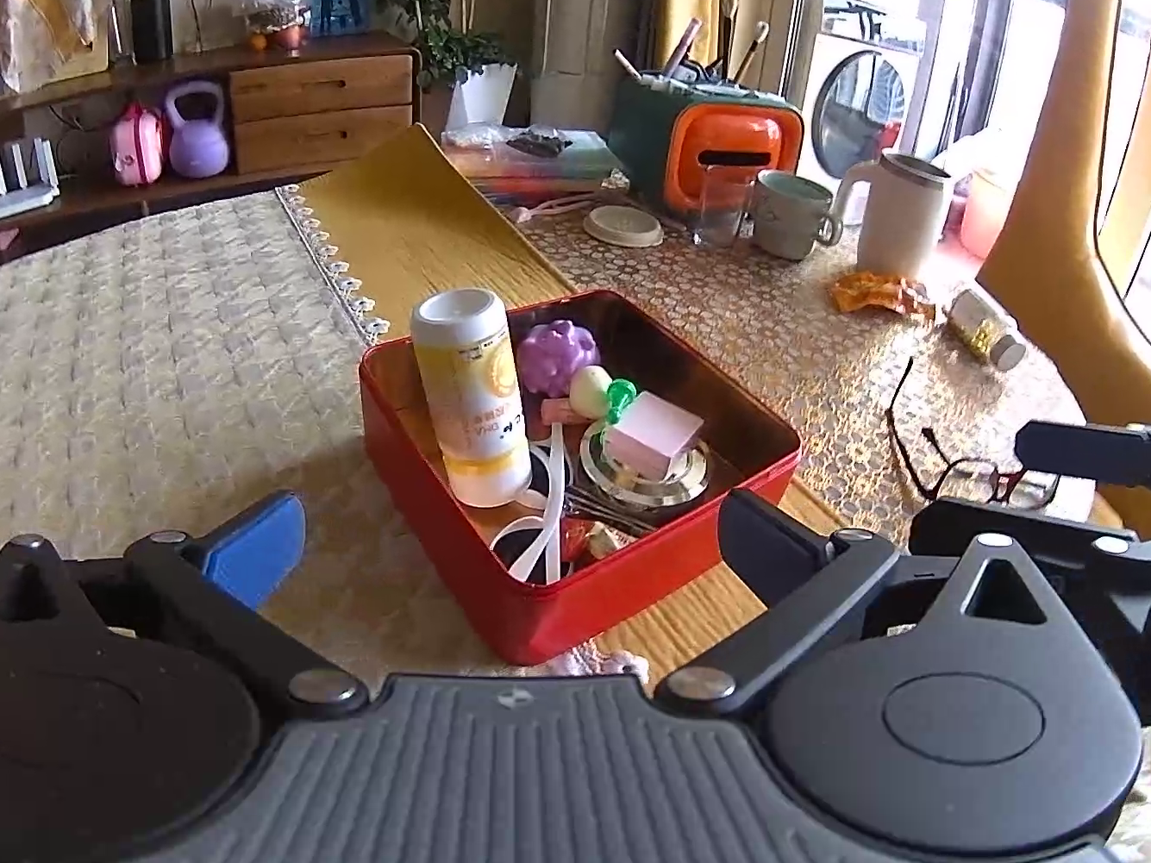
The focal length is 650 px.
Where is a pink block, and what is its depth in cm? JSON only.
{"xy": [655, 429], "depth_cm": 34.5}
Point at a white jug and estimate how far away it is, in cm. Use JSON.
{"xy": [909, 192], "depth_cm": 55.1}
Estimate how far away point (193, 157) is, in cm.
154.3
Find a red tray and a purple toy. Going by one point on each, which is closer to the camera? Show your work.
Red tray: pixel (526, 624), depth: about 24.6 cm
Purple toy: pixel (559, 347), depth: about 38.5 cm
Comparison: 24.6 < 38.5
Closer to the camera: red tray
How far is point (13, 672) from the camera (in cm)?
4.9
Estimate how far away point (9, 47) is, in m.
1.27
